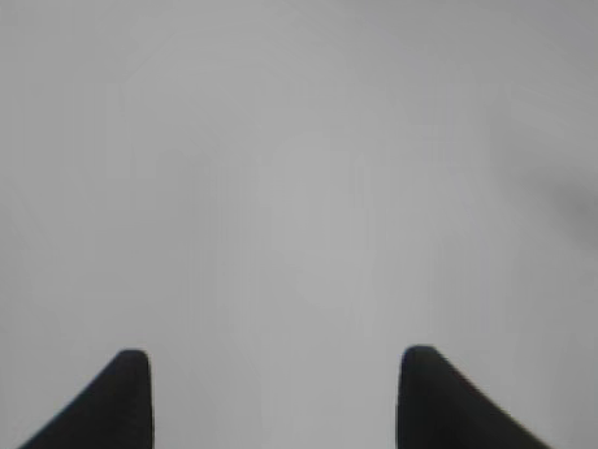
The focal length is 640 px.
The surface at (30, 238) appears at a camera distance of 45 centimetres.
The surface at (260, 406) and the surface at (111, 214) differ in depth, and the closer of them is the surface at (260, 406).
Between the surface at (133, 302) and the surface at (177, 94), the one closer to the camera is the surface at (133, 302).
